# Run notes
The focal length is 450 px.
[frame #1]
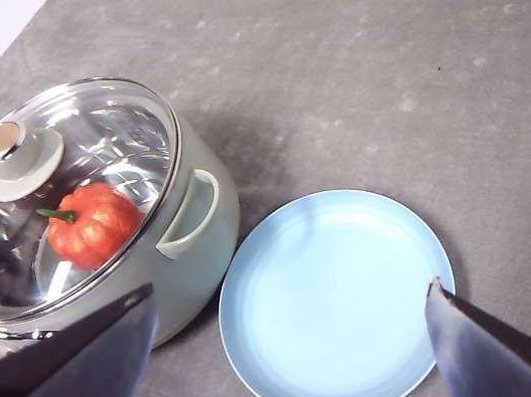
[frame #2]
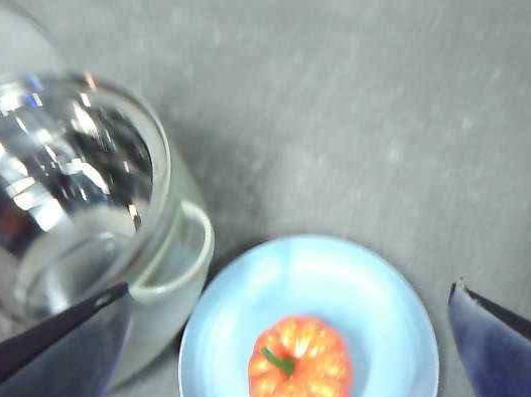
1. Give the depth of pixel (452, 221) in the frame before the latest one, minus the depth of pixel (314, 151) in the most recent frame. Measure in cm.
-9.6 centimeters
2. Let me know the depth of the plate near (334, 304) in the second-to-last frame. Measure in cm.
~38.9 centimeters
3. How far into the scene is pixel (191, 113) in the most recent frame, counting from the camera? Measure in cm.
~54.2 centimeters
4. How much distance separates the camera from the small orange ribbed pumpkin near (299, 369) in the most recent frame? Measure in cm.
~31.2 centimeters
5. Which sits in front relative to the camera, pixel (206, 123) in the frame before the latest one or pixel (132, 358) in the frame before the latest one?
Pixel (132, 358) in the frame before the latest one
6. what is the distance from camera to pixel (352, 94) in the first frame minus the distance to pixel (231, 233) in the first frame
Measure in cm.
~9.3 centimeters
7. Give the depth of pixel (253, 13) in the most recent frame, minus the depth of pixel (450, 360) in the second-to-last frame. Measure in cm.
52.1 centimeters
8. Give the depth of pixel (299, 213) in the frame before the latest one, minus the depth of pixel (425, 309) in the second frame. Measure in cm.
5.8 centimeters
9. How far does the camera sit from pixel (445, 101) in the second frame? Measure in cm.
~49.9 centimeters
